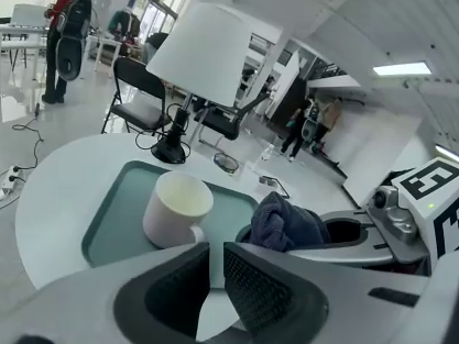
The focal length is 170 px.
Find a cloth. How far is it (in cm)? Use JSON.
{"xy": [282, 226], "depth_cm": 14.0}
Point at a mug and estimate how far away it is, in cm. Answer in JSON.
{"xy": [182, 199], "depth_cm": 20.6}
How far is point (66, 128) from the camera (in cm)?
125.5
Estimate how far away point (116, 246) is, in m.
0.197
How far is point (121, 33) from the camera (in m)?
3.567
